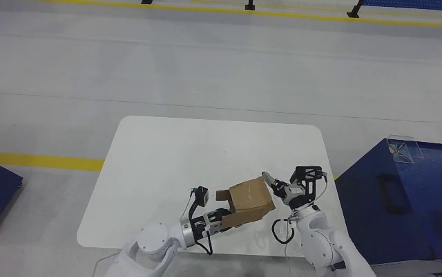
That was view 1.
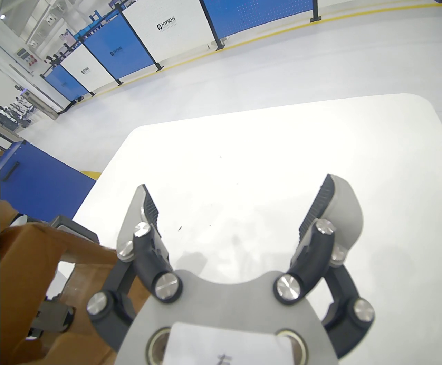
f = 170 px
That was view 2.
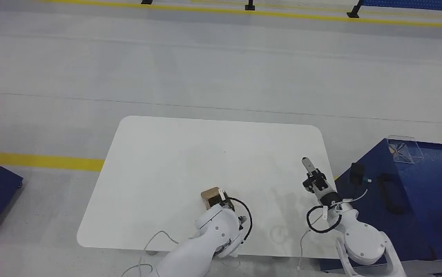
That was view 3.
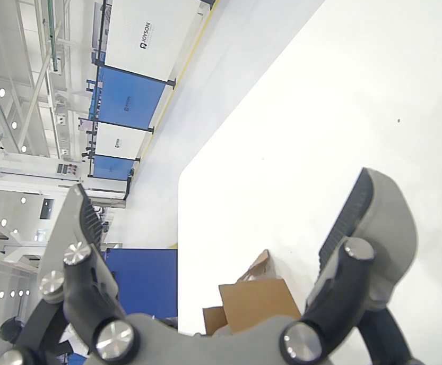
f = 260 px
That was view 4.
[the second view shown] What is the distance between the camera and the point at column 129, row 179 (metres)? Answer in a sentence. The distance from the camera to the point at column 129, row 179 is 0.56 meters.
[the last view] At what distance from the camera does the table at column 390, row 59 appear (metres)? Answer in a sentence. The distance from the camera to the table at column 390, row 59 is 0.31 meters.
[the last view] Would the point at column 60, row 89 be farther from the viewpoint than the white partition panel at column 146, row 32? Yep
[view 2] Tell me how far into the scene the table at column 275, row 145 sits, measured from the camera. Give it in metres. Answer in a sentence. From the look of it, the table at column 275, row 145 is 0.41 meters from the camera.
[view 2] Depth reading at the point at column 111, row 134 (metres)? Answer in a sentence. The photo places the point at column 111, row 134 at a depth of 2.61 meters.
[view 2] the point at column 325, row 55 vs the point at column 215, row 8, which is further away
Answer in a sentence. Comparing how far the point at column 325, row 55 and the point at column 215, row 8 are from the camera, the farther is the point at column 215, row 8.
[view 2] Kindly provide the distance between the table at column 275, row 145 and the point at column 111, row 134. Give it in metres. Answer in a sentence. A string stretched from the table at column 275, row 145 to the point at column 111, row 134 would measure 3.00 meters.
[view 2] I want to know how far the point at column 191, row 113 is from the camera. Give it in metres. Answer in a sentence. The camera is separated from the point at column 191, row 113 by 2.01 meters.
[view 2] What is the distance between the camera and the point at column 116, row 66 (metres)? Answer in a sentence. Relative to the camera, the point at column 116, row 66 sits at a depth of 3.61 meters.
